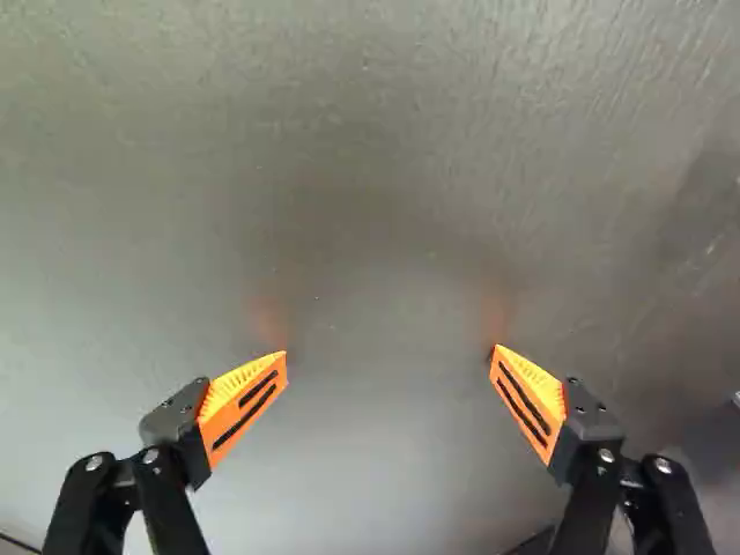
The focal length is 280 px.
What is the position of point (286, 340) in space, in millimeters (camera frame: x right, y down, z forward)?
(-54, 30, 159)

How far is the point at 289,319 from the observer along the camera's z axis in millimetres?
151

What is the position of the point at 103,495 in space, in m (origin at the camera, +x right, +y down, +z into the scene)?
(-0.089, 0.066, 0.085)

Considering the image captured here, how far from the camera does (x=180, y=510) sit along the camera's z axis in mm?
76

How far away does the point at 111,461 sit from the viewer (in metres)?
0.10

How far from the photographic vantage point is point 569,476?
109 millimetres

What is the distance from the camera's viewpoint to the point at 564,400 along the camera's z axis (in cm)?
11.9

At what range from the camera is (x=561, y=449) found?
11.3 centimetres

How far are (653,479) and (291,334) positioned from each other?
0.538 feet

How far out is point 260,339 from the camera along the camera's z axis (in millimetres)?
156

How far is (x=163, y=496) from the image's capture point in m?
0.08

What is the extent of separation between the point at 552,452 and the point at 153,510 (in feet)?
0.47

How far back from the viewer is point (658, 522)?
83mm

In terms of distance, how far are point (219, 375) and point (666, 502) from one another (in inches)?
8.21

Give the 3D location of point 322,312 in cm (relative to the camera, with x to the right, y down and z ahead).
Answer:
(-3.1, 1.3, 14.9)
